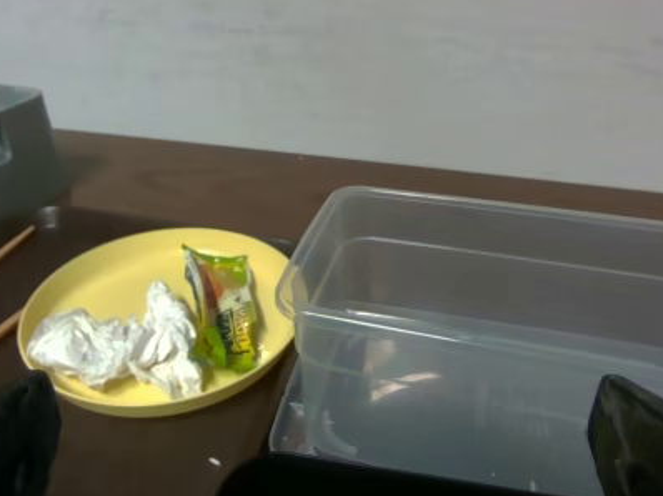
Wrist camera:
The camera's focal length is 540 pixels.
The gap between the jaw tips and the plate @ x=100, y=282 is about 35 cm.
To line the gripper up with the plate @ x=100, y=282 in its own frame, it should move 16 cm left and 13 cm down.
